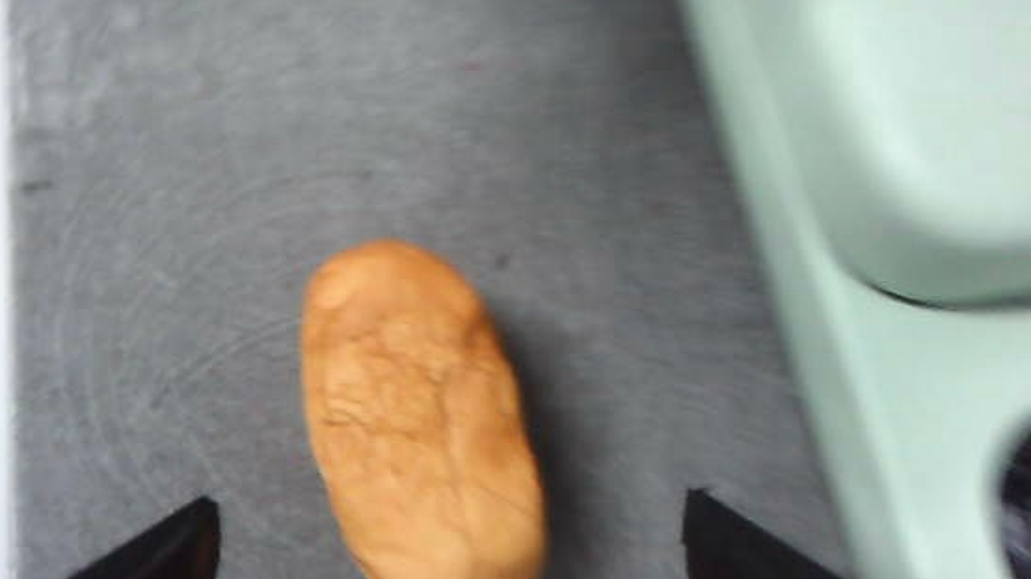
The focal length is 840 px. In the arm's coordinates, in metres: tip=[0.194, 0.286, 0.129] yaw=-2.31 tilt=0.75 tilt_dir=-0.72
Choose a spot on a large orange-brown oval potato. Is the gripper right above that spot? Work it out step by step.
Large orange-brown oval potato: at (412, 408)
Where the gripper would land: (457, 563)
Offset right in the image ≈ -0.011 m
Offset up in the image ≈ 0.032 m
Image right, in the arm's axes = (cos(yaw), sin(yaw)) = (cos(-2.31), sin(-2.31)) = (-0.674, -0.739)
Image up, in the arm's axes = (-sin(yaw), cos(yaw)) = (0.739, -0.674)
Move = offset right * image right + offset up * image up = -0.011 * (-0.674, -0.739) + 0.032 * (0.739, -0.674) = (0.031, -0.013) m
New position = tip + move = (0.194, 0.286) + (0.031, -0.013) = (0.225, 0.273) m
Distance to move = sqrt(0.031^2 + (-0.013)^2) = 0.034 m
Lined up (within 0.02 m)? 0.034 >= 0.02, so no
